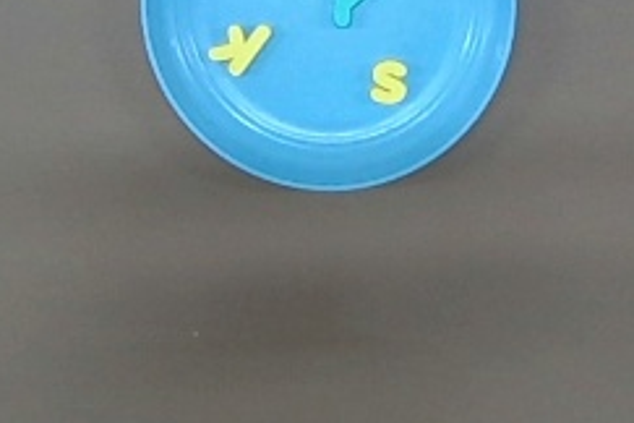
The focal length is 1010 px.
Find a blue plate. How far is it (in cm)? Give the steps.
Pixel: (330, 1)
Opposite edges: (142, 3), (515, 3)
Size in pixels = 515 - 142 = 373 px
Actual size ~ 19.8 cm
Distance = focal length * actual size / size in pixels = 1010 * 19.8 / 373 = 53.6 cm
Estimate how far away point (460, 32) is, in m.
0.553
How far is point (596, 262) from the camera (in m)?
0.588
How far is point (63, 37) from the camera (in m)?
0.562
